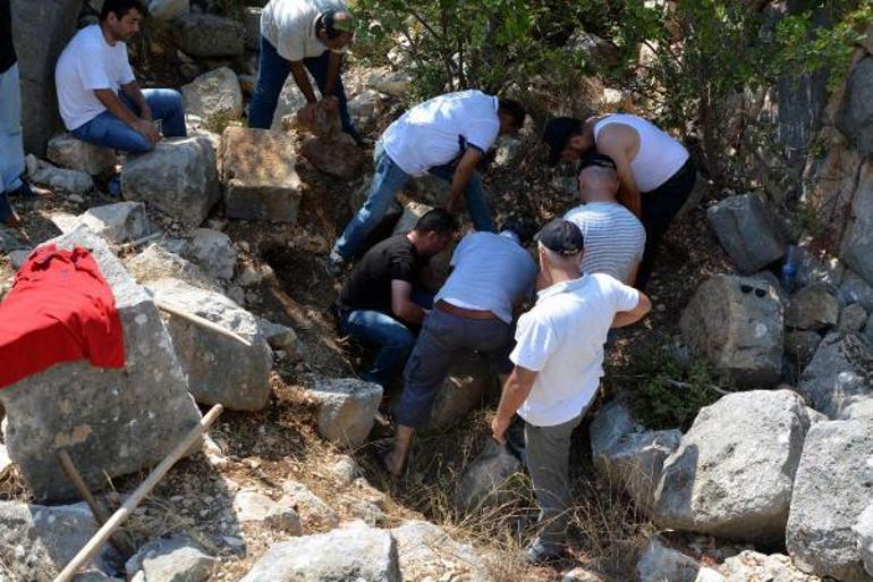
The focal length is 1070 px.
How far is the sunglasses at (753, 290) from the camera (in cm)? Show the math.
Edges: (739, 287), (766, 294)
Physical span ≈ 16.4 cm
Apparent span = √((766 - 739)² + (294 - 287)²) = 28 px
Distance = focal length · physical span / apparent span = 1070 · 16.4 / 28 = 626.7 cm
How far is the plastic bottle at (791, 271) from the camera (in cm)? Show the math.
Edges: (792, 244), (787, 291)
Physical span ≈ 29.5 cm
Apparent span = √((792 - 787)² + (291 - 244)²) = 47 px
Distance = focal length · physical span / apparent span = 1070 · 29.5 / 47 = 671.6 cm
